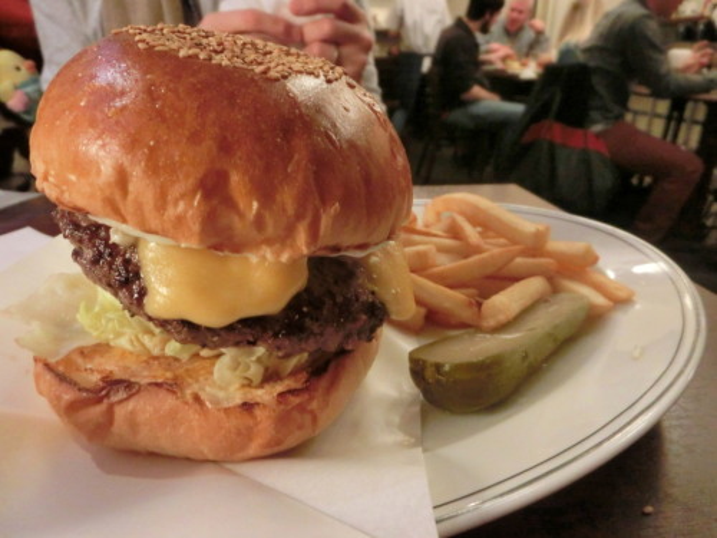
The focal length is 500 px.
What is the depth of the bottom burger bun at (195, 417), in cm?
15.5
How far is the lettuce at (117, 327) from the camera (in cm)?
14.5
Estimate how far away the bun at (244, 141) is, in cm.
14.3
